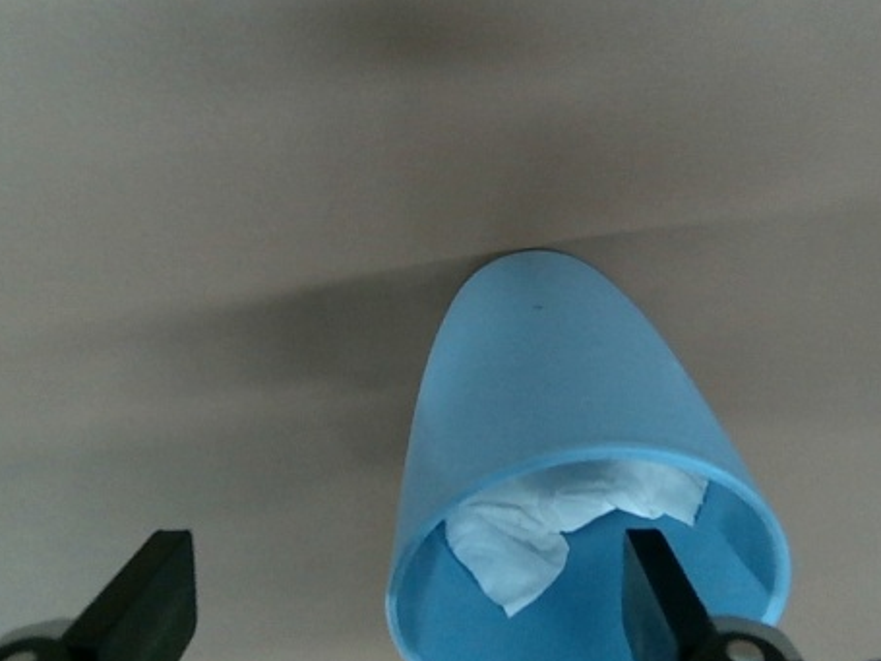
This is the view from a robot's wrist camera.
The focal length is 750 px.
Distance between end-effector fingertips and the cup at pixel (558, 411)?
5 cm

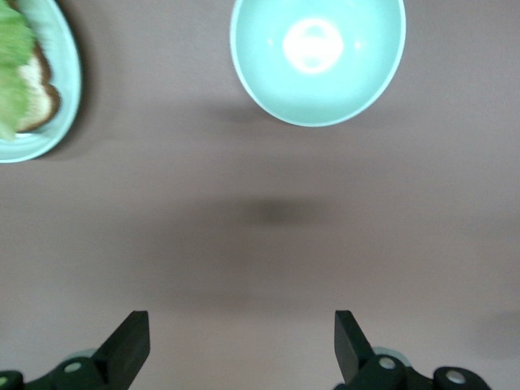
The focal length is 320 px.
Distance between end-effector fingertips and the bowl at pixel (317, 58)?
24 cm

